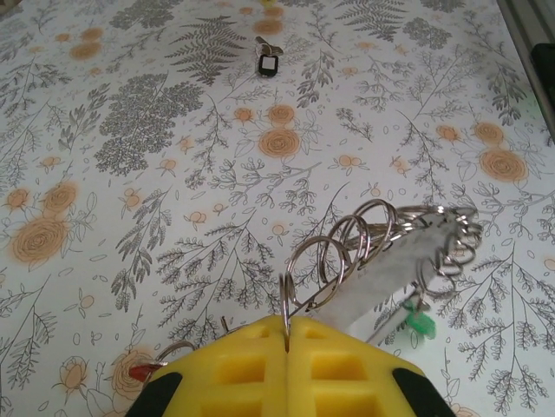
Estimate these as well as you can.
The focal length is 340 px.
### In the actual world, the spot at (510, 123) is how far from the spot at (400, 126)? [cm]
10.8

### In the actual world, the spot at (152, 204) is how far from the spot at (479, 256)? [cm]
26.4

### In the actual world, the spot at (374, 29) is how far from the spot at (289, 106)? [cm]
18.7

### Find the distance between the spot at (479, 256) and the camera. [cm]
25.0

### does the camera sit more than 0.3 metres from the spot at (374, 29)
Yep.

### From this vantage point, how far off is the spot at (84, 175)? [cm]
31.1

